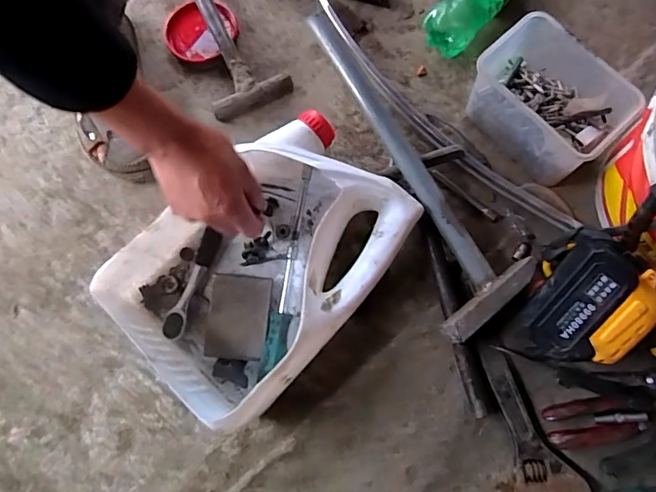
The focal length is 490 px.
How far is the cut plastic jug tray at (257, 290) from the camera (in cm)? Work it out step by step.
Endpoints: (384, 177), (170, 391)
True span ≈ 32.0 cm
Span in pixels = √((384 - 170)² + (391 - 177)²) = 303 px
Distance = focal length × true span / span in pixels = 490 × 32.0 / 303 = 51.7 cm
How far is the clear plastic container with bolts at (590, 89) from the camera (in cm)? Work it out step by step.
Endpoints: (489, 45), (605, 152)
True span ≈ 17.9 cm
Span in pixels = √((605 - 489)² + (152 - 45)²) = 158 px
Distance = focal length × true span / span in pixels = 490 × 17.9 / 158 = 55.5 cm
